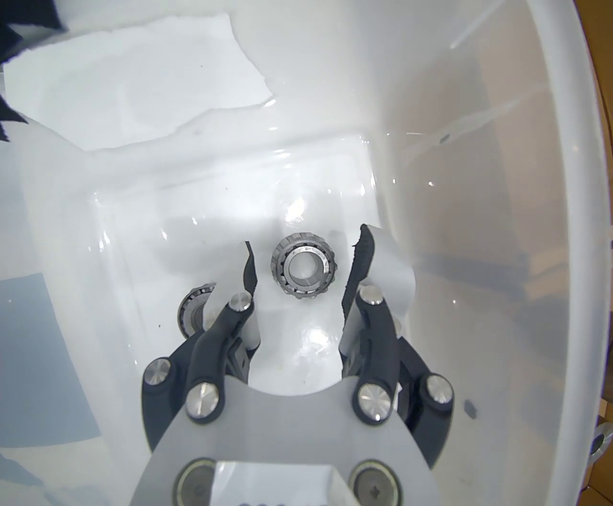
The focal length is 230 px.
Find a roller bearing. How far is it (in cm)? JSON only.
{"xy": [301, 268], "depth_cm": 13.4}
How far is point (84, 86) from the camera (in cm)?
12.2
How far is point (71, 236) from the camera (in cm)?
12.8
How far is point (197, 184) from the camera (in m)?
0.133
